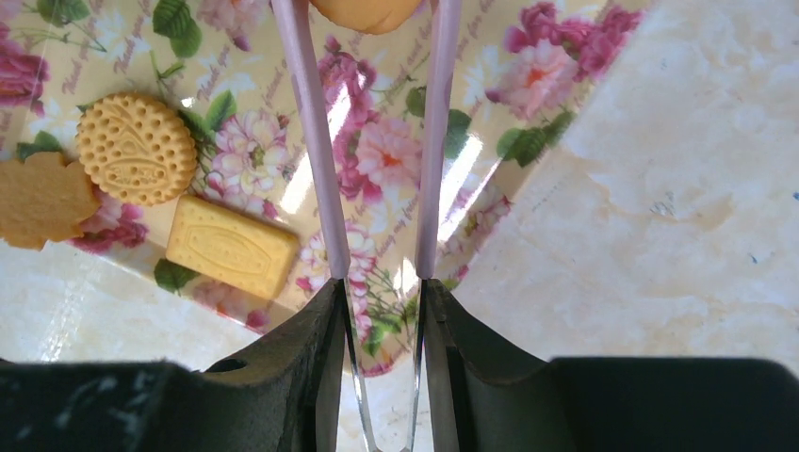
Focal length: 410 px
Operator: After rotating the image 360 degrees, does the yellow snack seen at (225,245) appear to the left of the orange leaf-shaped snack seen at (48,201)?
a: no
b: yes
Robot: a: no
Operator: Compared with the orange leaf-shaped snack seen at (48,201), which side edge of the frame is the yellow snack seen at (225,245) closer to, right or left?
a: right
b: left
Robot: a: right
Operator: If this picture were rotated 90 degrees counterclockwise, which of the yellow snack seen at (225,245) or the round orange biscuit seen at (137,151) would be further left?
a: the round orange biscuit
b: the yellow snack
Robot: a: the round orange biscuit
